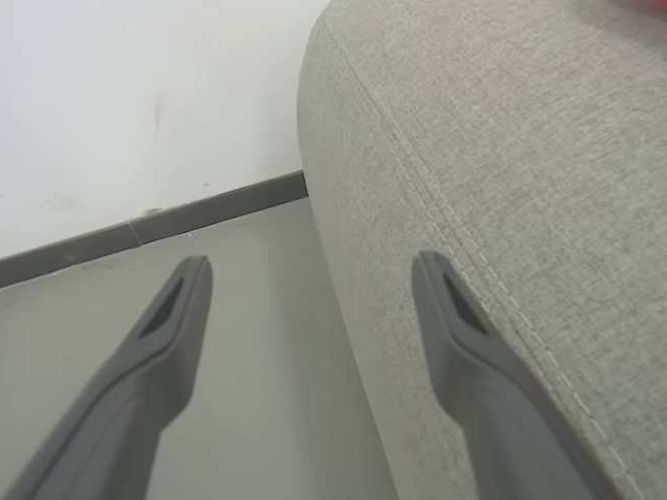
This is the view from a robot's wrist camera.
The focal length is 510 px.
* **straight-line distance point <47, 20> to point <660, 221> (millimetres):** 599
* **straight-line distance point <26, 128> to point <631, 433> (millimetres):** 677
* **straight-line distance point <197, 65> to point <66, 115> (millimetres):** 174
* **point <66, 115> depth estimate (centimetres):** 59.7
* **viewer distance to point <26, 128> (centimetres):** 59.5
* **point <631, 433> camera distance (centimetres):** 12.3
